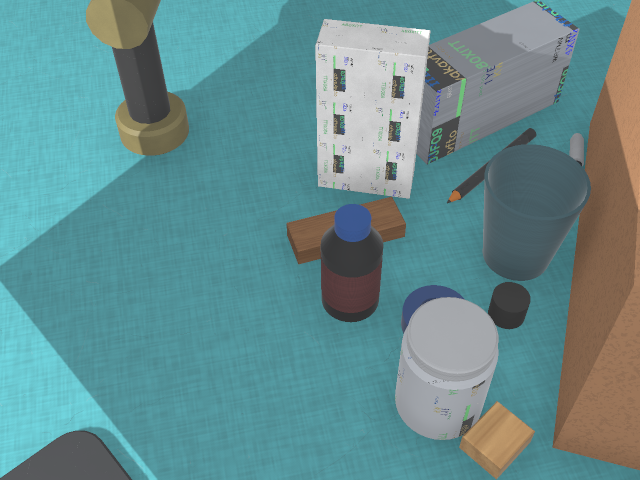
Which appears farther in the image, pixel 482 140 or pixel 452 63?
pixel 482 140

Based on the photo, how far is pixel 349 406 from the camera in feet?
2.16

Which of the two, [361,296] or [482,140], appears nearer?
[361,296]

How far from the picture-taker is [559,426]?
62.0 centimetres

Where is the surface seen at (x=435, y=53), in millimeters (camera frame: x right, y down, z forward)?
(117, -189, 797)

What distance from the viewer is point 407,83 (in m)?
0.69

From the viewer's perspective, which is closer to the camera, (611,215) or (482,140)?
(611,215)

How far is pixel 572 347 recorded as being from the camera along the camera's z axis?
2.112 feet

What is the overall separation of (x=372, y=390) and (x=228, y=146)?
0.33 metres

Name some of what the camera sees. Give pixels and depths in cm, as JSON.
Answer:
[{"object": "bottle", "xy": [351, 265], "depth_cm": 64.9}, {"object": "cup", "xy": [532, 193], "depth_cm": 74.0}]

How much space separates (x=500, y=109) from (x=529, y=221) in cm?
22.4

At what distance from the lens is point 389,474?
0.62m

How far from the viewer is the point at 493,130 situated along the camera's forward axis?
2.830 feet

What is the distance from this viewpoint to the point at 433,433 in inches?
24.59

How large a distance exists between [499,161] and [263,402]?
11.67 inches

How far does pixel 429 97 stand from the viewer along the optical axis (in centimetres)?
77.5

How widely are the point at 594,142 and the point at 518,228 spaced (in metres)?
0.19

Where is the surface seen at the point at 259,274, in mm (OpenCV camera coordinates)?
(-57, 33, 746)
